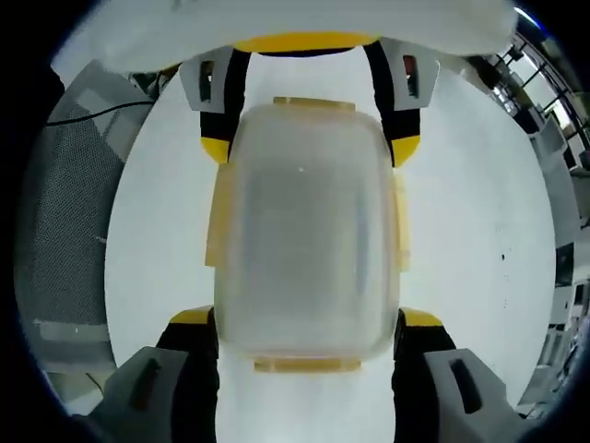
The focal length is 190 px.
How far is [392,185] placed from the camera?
11.9 centimetres

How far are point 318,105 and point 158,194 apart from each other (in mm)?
191

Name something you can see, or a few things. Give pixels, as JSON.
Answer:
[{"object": "side latch", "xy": [400, 226]}, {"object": "black cable", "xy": [101, 113]}, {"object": "chair", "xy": [64, 212]}]

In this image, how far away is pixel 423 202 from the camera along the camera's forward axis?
7.49 inches

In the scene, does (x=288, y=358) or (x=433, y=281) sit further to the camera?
(x=433, y=281)

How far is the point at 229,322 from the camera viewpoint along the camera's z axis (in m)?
0.09

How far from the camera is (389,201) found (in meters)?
0.12

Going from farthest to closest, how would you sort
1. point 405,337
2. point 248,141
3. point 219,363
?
point 219,363 → point 248,141 → point 405,337

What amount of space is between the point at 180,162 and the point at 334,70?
25.7 centimetres

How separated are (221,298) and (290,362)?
0.05m

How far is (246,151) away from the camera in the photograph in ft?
0.40

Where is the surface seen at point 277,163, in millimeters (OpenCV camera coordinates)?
(-15, -38, 119)

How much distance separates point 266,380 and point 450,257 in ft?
0.78

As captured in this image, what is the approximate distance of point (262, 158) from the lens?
0.12 meters

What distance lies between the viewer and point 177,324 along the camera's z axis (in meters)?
0.07

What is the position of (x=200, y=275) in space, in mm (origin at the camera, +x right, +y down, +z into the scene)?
(-96, 48, 162)

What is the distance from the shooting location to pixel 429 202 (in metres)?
0.19

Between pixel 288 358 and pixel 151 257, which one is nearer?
pixel 288 358
